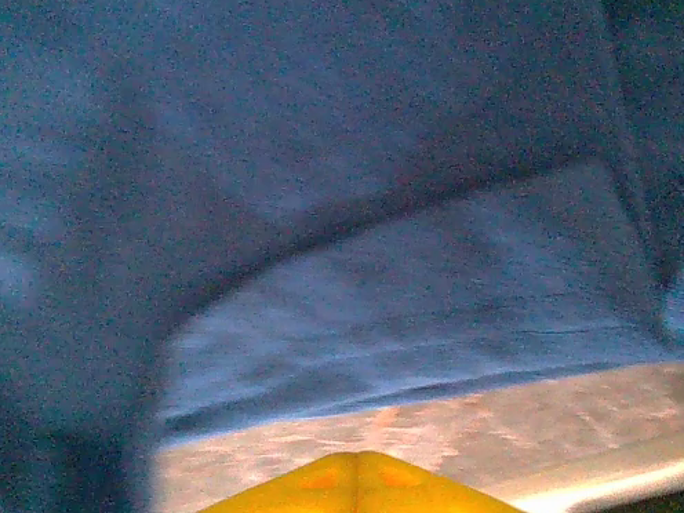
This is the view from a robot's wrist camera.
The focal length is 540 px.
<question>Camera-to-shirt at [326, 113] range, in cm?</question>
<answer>10.6 centimetres</answer>
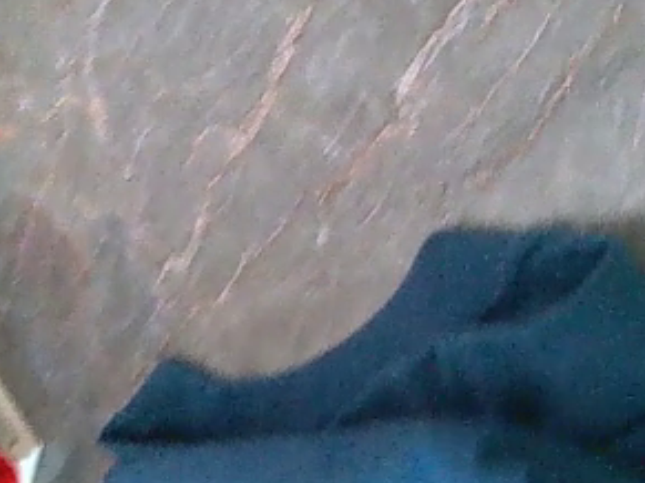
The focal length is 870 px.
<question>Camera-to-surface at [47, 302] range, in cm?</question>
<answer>37.8 centimetres</answer>
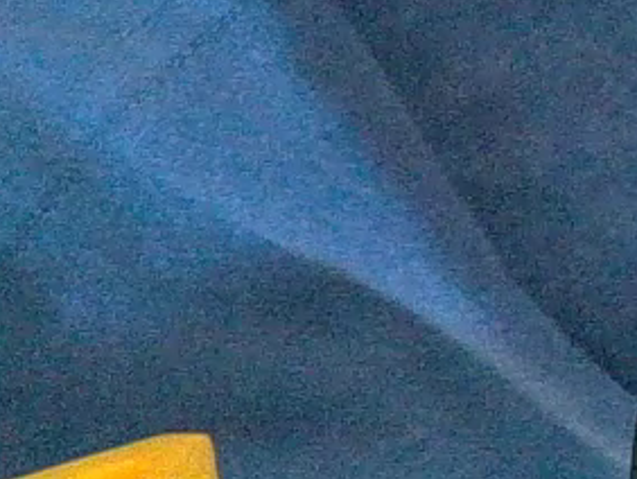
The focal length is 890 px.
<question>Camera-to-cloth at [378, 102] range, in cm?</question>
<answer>13.5 centimetres</answer>
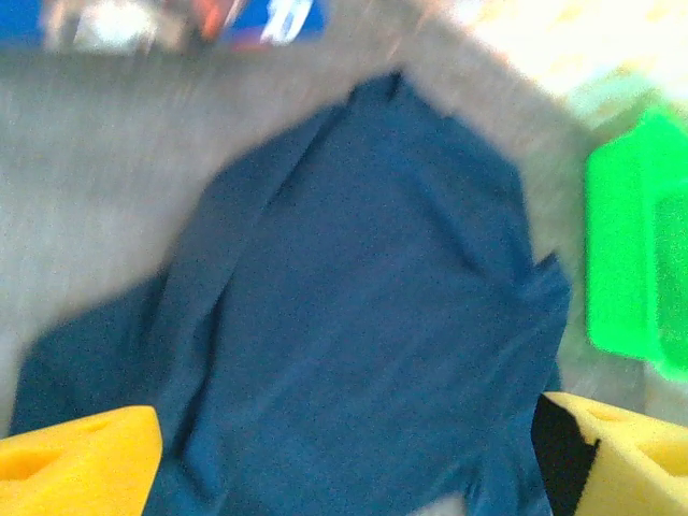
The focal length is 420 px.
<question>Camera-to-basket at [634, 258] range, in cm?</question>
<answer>54.4 centimetres</answer>
